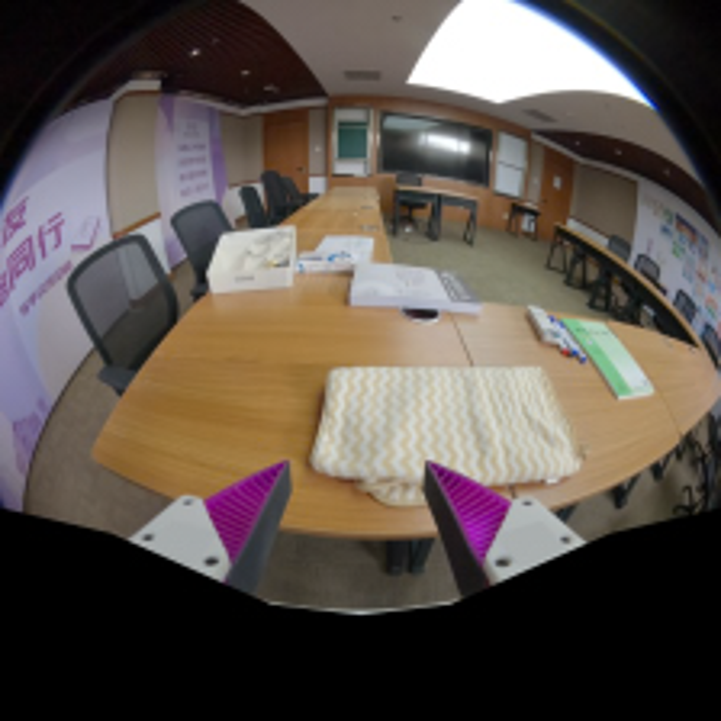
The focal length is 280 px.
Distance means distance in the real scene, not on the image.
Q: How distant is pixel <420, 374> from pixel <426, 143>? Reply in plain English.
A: Close to 5.79 meters.
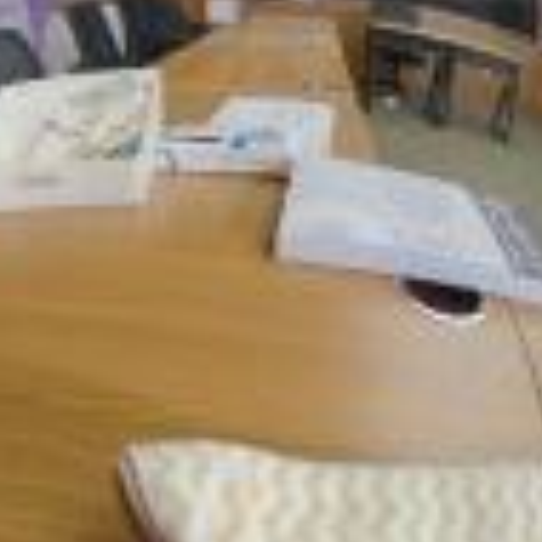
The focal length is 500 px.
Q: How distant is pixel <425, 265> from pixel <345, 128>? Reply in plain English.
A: Close to 0.44 meters.
